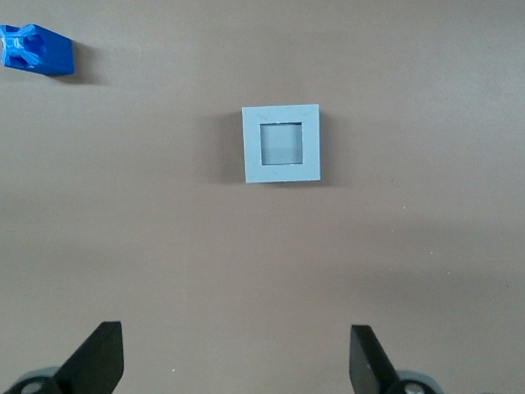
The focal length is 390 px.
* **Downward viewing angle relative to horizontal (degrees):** 79 deg
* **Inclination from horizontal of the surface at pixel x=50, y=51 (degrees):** 86 deg
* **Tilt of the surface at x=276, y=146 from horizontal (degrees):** 2 deg
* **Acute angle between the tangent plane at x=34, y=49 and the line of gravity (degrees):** 25 deg
